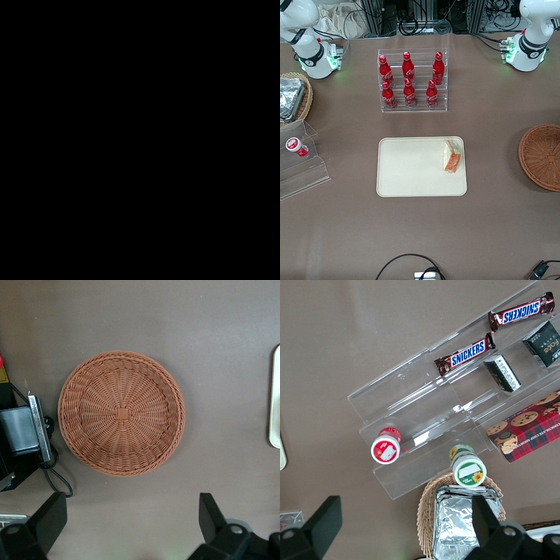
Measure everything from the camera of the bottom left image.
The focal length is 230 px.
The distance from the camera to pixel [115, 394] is 548mm.
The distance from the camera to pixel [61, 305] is 527mm.
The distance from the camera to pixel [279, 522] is 622mm.
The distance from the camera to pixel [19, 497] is 648mm.
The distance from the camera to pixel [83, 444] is 564mm.
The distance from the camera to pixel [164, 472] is 606mm.
